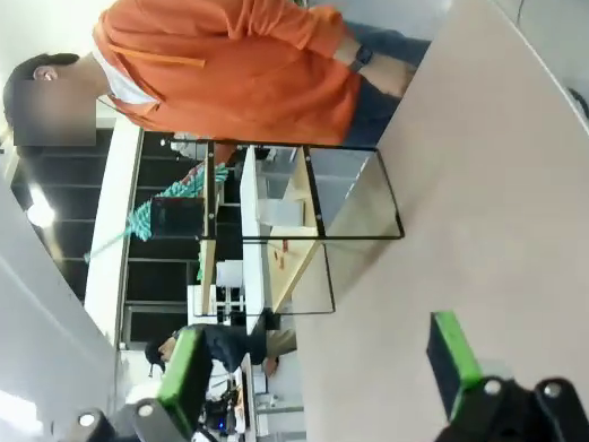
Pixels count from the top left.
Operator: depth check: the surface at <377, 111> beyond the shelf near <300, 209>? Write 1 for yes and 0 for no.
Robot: 1
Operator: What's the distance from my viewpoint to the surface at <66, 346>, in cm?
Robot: Somewhere near 343.5 centimetres.
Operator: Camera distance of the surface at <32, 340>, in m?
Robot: I'd estimate 2.662 metres.
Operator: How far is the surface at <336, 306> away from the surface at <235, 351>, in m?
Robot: They're about 1.721 metres apart.
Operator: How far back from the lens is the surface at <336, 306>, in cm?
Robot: Around 102.6 centimetres.
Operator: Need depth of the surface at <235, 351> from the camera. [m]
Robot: Approximately 2.551 metres.
